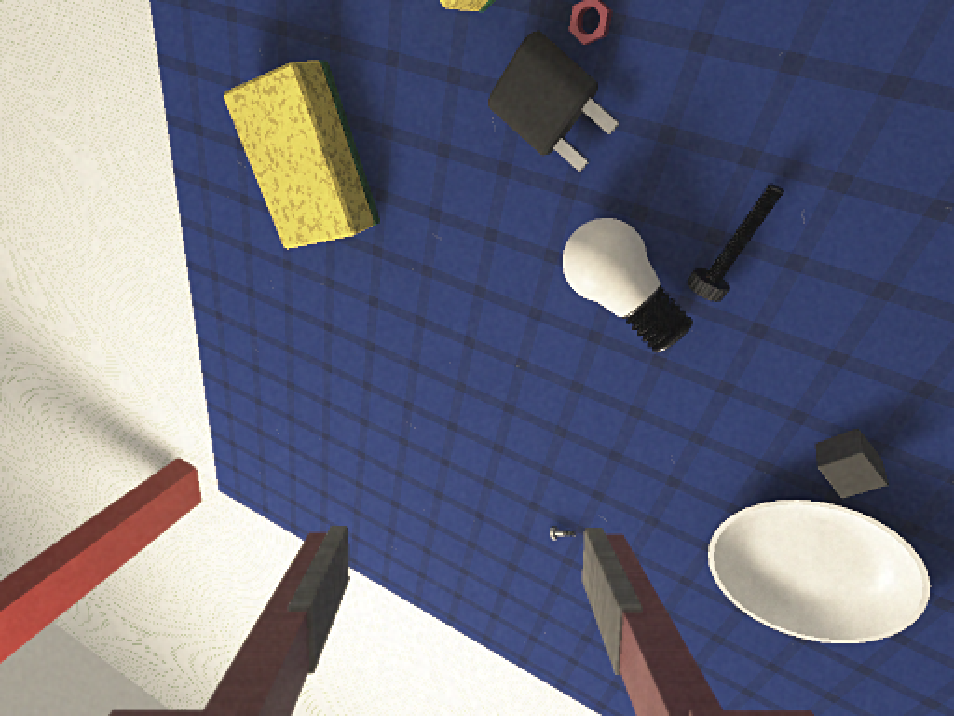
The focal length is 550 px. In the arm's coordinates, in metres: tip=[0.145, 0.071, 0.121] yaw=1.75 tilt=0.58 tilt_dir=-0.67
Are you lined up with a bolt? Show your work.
Bolt: at (729, 254)
Going straight down, the gripper lands at: (614, 311)
Error right in the picture ~ 0.050 m
Error up in the picture ~ 0.047 m
Picture right, in the arm's axes = (cos(yaw), sin(yaw)) = (cos(1.75), sin(1.75)) = (-0.178, 0.984)
Picture up, in the arm's axes = (-sin(yaw), cos(yaw)) = (-0.984, -0.178)
Move = error right * picture right + error up * picture up = 0.050 * (-0.178, 0.984) + 0.047 * (-0.984, -0.178) = (-0.055, 0.041) m
Goal = tip + move = (0.145, 0.071) + (-0.055, 0.041) = (0.090, 0.112) m
Length of the move = sqrt((-0.055)**2 + 0.041**2) = 0.069 m
Lined up (within 0.02 m)? 0.069 >= 0.02, so no
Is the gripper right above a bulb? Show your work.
Bulb: at (623, 280)
Going straight down, the gripper lands at: (614, 311)
Error right in the picture ~ 0.008 m
Error up in the picture ~ 0.034 m
Picture right, in the arm's axes = (cos(yaw), sin(yaw)) = (cos(1.75), sin(1.75)) = (-0.178, 0.984)
Picture up, in the arm's axes = (-sin(yaw), cos(yaw)) = (-0.984, -0.178)
Move = error right * picture right + error up * picture up = 0.008 * (-0.178, 0.984) + 0.034 * (-0.984, -0.178) = (-0.035, 0.002) m
Goal = tip + move = (0.145, 0.071) + (-0.035, 0.002) = (0.110, 0.073) m
Length of the move = sqrt((-0.035)**2 + 0.002**2) = 0.035 m
Lined up (within 0.02 m)? 0.035 >= 0.02, so no
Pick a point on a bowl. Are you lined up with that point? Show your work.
Bowl: at (818, 571)
Going straight down, the gripper lands at: (614, 311)
Error right in the picture ~ 0.143 m
Error up in the picture ~ -0.137 m
Picture right, in the arm's axes = (cos(yaw), sin(yaw)) = (cos(1.75), sin(1.75)) = (-0.178, 0.984)
Picture up, in the arm's axes = (-sin(yaw), cos(yaw)) = (-0.984, -0.178)
Move = error right * picture right + error up * picture up = 0.143 * (-0.178, 0.984) + (-0.137) * (-0.984, -0.178) = (0.109, 0.165) m
Goal = tip + move = (0.145, 0.071) + (0.109, 0.165) = (0.254, 0.236) m
Length of the move = sqrt(0.109**2 + 0.165**2) = 0.198 m
Lined up (within 0.02 m)? 0.198 >= 0.02, so no
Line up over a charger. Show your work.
Charger: at (546, 97)
Going straight down, the gripper lands at: (614, 311)
Error right in the picture ~ -0.043 m
Error up in the picture ~ 0.108 m
Picture right, in the arm's axes = (cos(yaw), sin(yaw)) = (cos(1.75), sin(1.75)) = (-0.178, 0.984)
Picture up, in the arm's axes = (-sin(yaw), cos(yaw)) = (-0.984, -0.178)
Move = error right * picture right + error up * picture up = -0.043 * (-0.178, 0.984) + 0.108 * (-0.984, -0.178) = (-0.099, -0.062) m
Goal = tip + move = (0.145, 0.071) + (-0.099, -0.062) = (0.046, 0.009) m
Length of the move = sqrt((-0.099)**2 + (-0.062)**2) = 0.117 m
Already lined up (within 0.02 m)? 0.117 >= 0.02, so no
